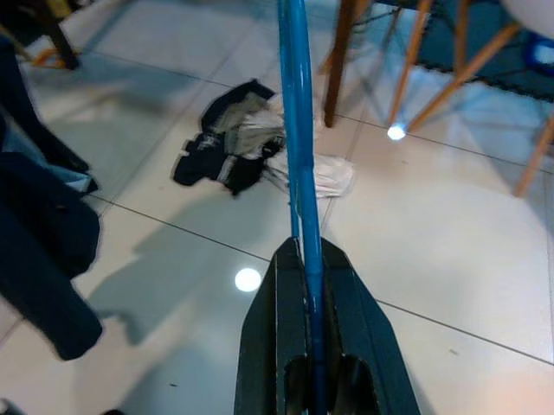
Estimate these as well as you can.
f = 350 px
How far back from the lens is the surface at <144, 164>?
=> The surface at <144, 164> sits about 109.3 cm away.
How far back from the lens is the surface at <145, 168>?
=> The surface at <145, 168> sits about 108.6 cm away.
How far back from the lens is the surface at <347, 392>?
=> The surface at <347, 392> sits about 6.9 cm away.
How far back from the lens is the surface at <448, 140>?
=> The surface at <448, 140> sits about 111.4 cm away.
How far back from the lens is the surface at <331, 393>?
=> The surface at <331, 393> sits about 7.2 cm away.
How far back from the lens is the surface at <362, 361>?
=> The surface at <362, 361> sits about 6.5 cm away.
